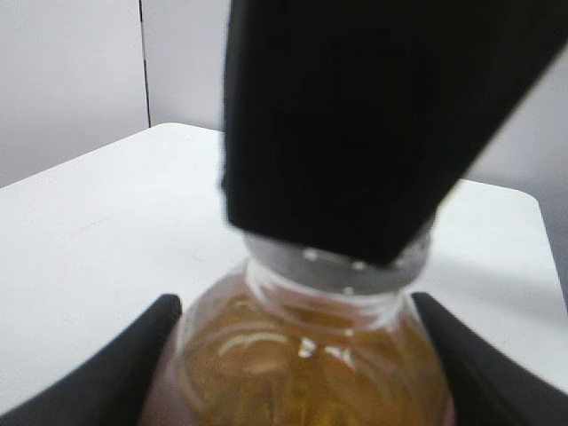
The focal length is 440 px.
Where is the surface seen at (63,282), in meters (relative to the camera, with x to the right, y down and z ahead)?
(-0.150, 0.057, 0.300)

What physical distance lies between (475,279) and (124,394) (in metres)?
0.31

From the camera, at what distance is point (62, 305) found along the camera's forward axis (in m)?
0.28

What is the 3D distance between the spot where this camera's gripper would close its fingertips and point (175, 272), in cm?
21.8

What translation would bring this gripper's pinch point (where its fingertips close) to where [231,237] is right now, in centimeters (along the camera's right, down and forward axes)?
(-4.8, -0.2, 25.0)

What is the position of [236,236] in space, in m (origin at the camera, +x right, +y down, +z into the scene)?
(-0.040, 0.032, 0.370)

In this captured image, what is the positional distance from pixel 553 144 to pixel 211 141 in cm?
40.2

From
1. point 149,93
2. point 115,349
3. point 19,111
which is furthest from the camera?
point 149,93

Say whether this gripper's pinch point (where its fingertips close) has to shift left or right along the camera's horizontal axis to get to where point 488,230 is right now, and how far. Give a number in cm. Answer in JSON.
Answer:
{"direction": "right", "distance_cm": 18.9}

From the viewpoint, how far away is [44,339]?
254 millimetres

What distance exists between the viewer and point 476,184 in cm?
51.1

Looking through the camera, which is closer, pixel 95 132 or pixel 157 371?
pixel 157 371

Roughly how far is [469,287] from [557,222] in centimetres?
26.5

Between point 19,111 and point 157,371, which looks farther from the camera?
point 19,111

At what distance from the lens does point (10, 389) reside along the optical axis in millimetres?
222

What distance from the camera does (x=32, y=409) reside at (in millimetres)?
71

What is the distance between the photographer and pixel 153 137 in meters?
0.57

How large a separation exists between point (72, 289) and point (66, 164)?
222 millimetres

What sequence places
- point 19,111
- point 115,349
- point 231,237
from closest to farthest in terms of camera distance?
point 115,349
point 231,237
point 19,111

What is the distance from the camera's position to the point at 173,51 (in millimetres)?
619

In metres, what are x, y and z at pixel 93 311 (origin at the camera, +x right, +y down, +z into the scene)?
(-0.120, 0.071, 0.278)

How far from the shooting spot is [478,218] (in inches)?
16.96

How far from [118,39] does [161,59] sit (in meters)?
0.06

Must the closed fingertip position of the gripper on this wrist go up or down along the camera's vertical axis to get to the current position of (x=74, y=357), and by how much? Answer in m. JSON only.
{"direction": "down", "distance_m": 0.053}

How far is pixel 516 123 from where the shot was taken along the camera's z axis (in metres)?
0.49

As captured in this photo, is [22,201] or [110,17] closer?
[22,201]

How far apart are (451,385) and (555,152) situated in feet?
1.60
